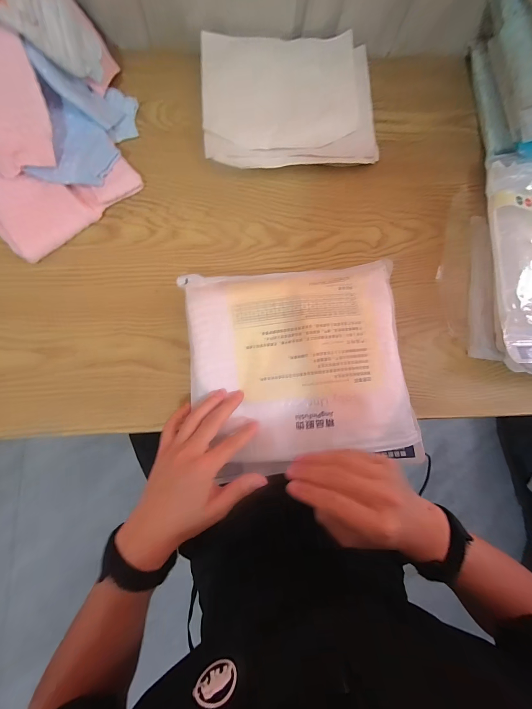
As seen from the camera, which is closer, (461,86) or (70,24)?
(70,24)

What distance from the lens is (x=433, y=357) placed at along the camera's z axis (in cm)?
39.4

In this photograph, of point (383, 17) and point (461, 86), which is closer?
point (383, 17)

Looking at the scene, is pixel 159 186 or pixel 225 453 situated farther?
pixel 159 186

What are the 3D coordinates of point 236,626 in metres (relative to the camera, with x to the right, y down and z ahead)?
(-0.045, 0.413, 0.411)

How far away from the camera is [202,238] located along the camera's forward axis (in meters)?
0.408

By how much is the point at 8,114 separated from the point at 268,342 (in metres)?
0.415

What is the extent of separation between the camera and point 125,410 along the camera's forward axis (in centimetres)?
36.0

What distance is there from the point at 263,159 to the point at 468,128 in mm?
345

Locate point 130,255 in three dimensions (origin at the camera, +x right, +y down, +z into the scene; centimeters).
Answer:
(-18.7, -13.7, 39.0)

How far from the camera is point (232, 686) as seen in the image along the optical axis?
0.202 m

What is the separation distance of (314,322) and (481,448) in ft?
3.947

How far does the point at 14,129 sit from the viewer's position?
13.90 inches

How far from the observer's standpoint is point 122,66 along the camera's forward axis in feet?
1.520

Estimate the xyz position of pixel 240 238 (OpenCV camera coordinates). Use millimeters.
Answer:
(-38, -170, 415)

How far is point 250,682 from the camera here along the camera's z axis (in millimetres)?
373

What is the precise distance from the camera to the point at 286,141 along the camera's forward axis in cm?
42.8

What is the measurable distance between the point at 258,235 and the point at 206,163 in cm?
14.2

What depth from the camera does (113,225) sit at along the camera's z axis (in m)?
0.404

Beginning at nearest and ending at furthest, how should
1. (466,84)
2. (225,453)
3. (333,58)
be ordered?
1. (225,453)
2. (333,58)
3. (466,84)

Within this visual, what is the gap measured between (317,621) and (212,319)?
489mm

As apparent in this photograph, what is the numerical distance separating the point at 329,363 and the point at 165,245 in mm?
283

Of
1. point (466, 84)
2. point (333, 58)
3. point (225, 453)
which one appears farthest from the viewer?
point (466, 84)
